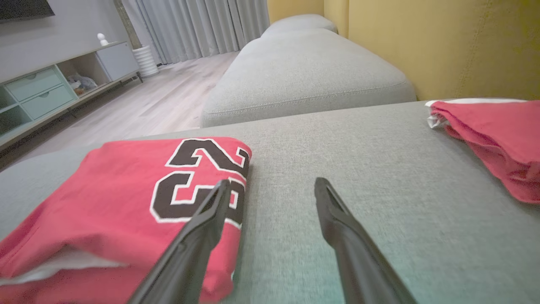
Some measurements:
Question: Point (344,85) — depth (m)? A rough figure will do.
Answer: 0.49 m.

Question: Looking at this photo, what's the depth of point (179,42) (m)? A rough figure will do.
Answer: 3.30 m.

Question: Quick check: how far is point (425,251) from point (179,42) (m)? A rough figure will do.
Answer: 4.11 m.

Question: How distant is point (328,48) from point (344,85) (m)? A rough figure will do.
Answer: 0.31 m.

